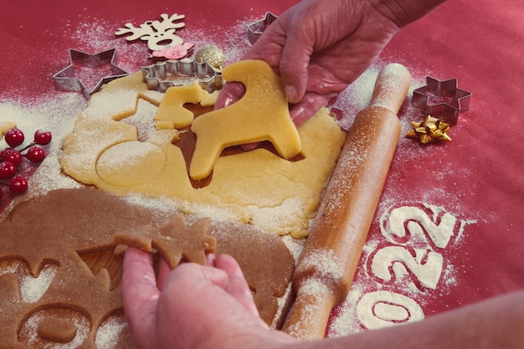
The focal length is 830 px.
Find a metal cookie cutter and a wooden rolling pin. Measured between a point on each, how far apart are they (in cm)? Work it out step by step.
Metal cookie cutter: pixel (182, 74), depth ≈ 92.7 cm
Wooden rolling pin: pixel (347, 209), depth ≈ 73.8 cm
Gap across the image ≈ 21.8 cm
Depth gap = 92.7 - 73.8 = 18.9 cm
Total distance = √(gap across the image² + depth gap²) = √(21.8² + 18.9²) = 28.9 cm
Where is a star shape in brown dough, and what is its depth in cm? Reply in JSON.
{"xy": [172, 240], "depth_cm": 68.7}
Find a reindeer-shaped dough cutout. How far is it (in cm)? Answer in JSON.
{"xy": [246, 118], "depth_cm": 80.3}
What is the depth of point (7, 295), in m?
0.691
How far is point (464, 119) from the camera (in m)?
0.899
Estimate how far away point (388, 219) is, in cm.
78.4
